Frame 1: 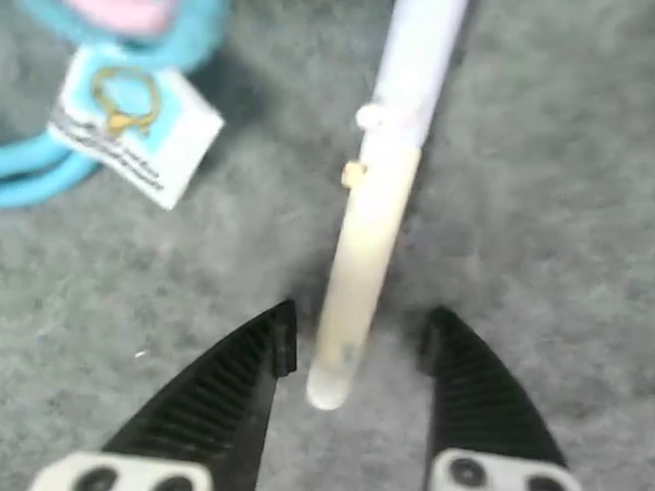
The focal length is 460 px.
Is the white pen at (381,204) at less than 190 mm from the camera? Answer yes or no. Yes
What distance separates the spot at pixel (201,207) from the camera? Roughly 109 mm.
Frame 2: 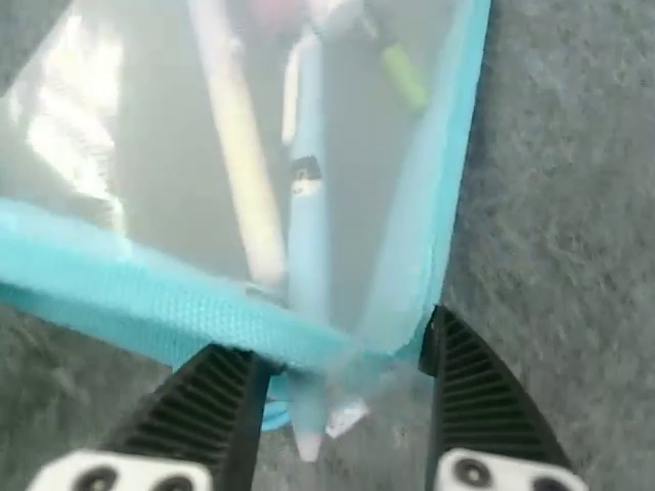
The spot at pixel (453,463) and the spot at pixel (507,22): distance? 205 mm
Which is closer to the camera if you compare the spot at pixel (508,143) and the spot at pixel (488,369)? The spot at pixel (488,369) sits closer.
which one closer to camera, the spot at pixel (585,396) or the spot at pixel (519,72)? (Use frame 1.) The spot at pixel (519,72), it seems.
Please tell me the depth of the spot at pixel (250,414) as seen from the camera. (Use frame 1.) Around 93 mm.
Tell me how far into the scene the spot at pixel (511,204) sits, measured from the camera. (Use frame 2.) Approximately 213 mm.
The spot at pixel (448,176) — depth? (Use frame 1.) I'd estimate 105 mm.
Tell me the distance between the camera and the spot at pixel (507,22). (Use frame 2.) Its depth is about 214 mm.
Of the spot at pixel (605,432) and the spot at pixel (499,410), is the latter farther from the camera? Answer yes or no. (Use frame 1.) No
